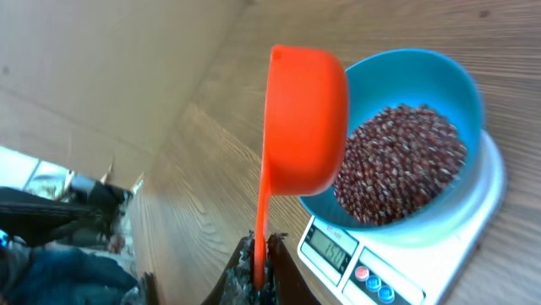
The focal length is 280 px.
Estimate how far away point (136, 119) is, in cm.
88.9
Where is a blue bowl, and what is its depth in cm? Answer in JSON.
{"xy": [414, 77], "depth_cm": 25.5}
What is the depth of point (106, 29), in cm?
76.9
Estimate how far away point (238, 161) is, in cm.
55.1
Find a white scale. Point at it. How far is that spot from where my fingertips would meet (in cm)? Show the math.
Where the fingertips would meet: at (267, 252), depth: about 9.5 cm
White scale: at (374, 270), depth: about 26.2 cm
Forward = object depth - fingertip depth = 26.2 - 9.5 = 16.7 cm
Right of the fingertips: about 10.3 cm
Down from the fingertips: about 8.0 cm
Straight-line distance = sqrt(forward^2 + right^2 + down^2) = sqrt(16.7^2 + 10.3^2 + 8.0^2) = 21.2 cm
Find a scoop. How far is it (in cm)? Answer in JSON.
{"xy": [305, 125], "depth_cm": 10.0}
